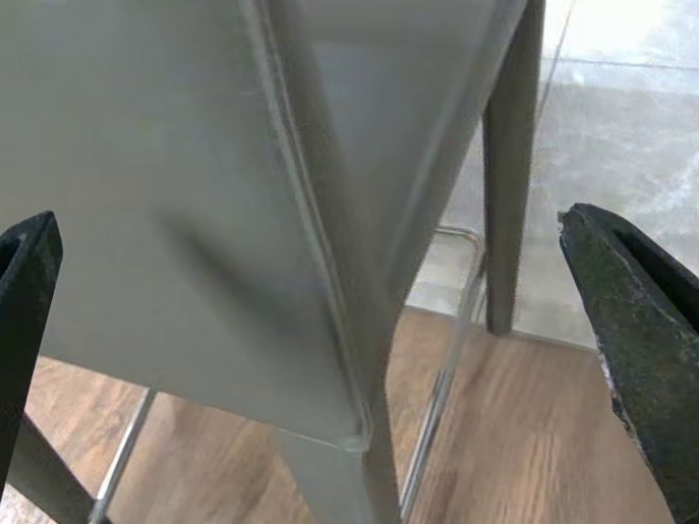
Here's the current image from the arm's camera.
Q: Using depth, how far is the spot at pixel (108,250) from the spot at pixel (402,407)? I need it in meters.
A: That's roughly 0.667 meters.
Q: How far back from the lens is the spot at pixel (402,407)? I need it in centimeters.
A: Roughly 82.1 centimeters.
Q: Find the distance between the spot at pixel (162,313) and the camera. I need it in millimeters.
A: Looks like 218 millimeters.
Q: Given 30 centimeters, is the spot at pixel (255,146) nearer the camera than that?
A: Yes.
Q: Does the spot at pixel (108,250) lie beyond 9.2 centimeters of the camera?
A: Yes.
